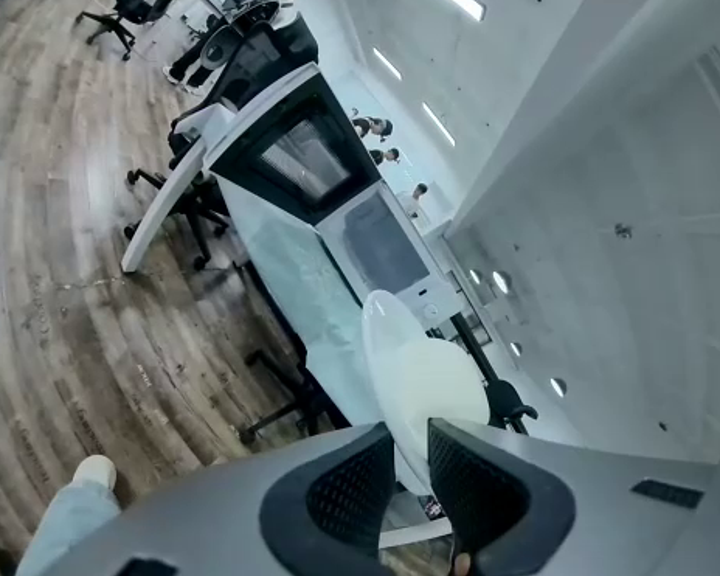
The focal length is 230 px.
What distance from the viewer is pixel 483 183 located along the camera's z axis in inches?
101.18

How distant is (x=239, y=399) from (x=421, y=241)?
0.999m

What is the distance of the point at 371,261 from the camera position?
665 mm

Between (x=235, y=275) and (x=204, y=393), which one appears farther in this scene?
(x=235, y=275)

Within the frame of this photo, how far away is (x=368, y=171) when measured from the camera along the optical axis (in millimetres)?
582

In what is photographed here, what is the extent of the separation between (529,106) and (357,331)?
1.851 meters

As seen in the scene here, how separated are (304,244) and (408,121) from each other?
17.507 ft

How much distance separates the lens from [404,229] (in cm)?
62.8

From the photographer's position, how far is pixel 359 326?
1.928 feet

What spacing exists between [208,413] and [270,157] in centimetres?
92.3

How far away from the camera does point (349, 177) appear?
1.945ft

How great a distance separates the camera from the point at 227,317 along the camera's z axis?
1190 millimetres

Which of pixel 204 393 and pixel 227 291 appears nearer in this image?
pixel 204 393

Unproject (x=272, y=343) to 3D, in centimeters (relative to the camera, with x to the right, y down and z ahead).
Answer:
(-52.0, 31.8, 135.0)

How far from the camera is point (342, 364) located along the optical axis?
50.6cm

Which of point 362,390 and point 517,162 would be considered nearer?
point 362,390

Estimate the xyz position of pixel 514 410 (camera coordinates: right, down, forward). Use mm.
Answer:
(586, 477, 707)
